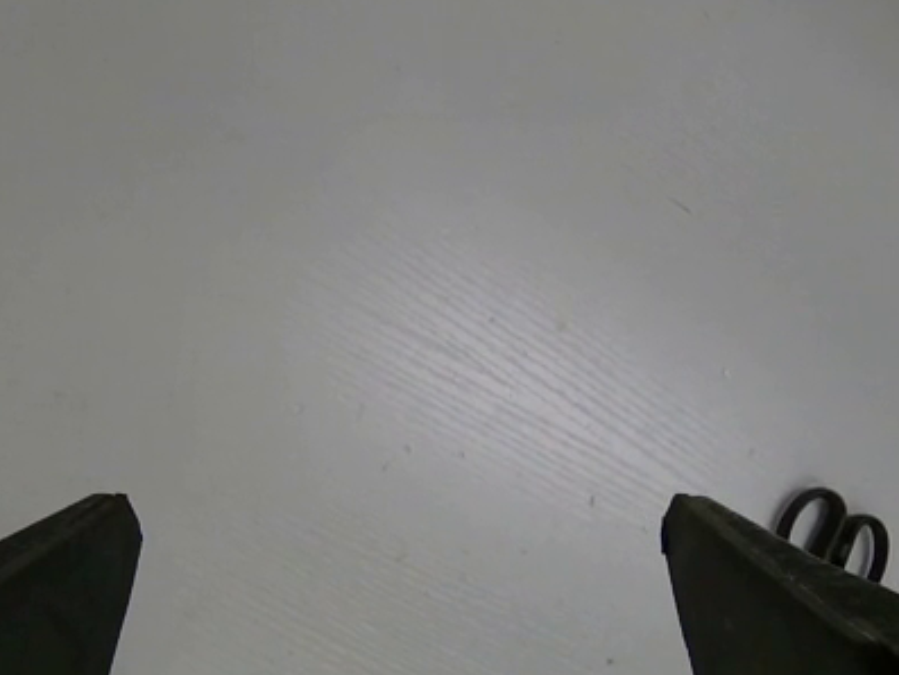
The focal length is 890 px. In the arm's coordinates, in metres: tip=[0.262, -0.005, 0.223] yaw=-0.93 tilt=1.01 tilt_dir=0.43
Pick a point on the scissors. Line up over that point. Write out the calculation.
Scissors: at (838, 528)
Going straight down, the gripper lands at: (250, 502)
Offset right in the picture ≈ 0.285 m
Offset up in the picture ≈ -0.017 m
Picture right, in the arm's axes = (cos(yaw), sin(yaw)) = (cos(-0.93), sin(-0.93)) = (0.598, -0.802)
Picture up, in the arm's axes = (-sin(yaw), cos(yaw)) = (0.802, 0.598)
Move = offset right × picture right + offset up × picture up = 0.285 × (0.598, -0.802) + (-0.017) × (0.802, 0.598) = (0.157, -0.239) m
Target = tip + move = (0.262, -0.005) + (0.157, -0.239) = (0.419, -0.244) m
Distance to move = √(0.157² + (-0.239)²) = 0.286 m
Lined up already (within 0.02 m)? 0.286 ≥ 0.02, so no
